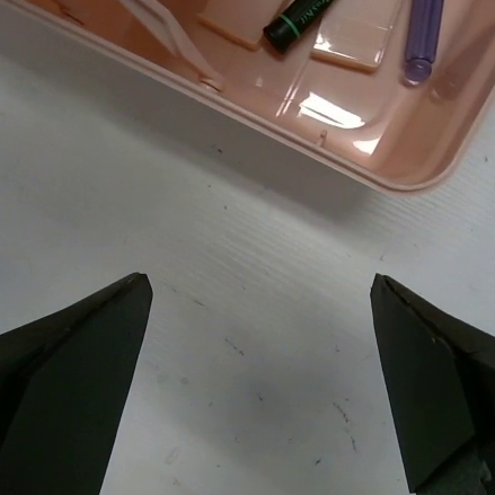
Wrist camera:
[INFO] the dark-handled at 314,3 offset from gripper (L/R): 2.5 centimeters to the right
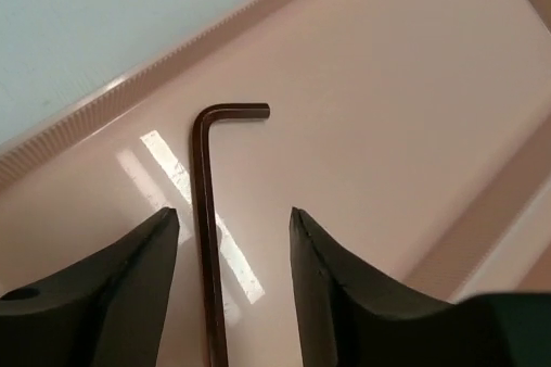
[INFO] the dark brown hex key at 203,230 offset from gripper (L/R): 1.6 centimeters to the left
